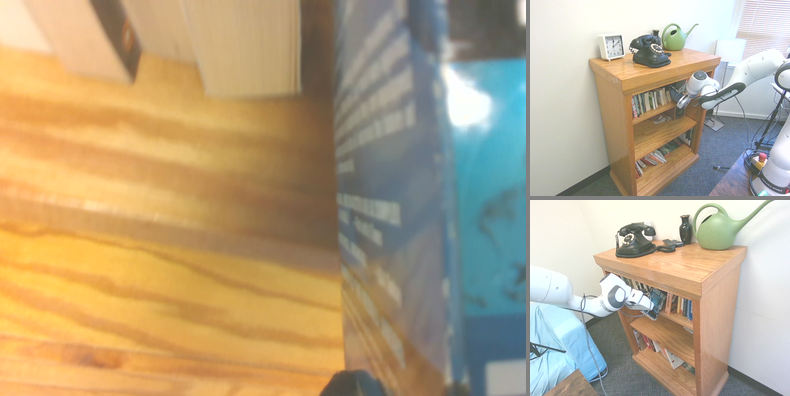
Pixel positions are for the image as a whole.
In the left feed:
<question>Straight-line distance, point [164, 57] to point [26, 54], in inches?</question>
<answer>~1.6 inches.</answer>
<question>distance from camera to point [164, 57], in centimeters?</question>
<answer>~16.6 centimeters.</answer>
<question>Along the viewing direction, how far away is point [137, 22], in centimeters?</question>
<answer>~15.3 centimeters.</answer>
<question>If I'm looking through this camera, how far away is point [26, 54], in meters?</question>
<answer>~0.154 meters.</answer>
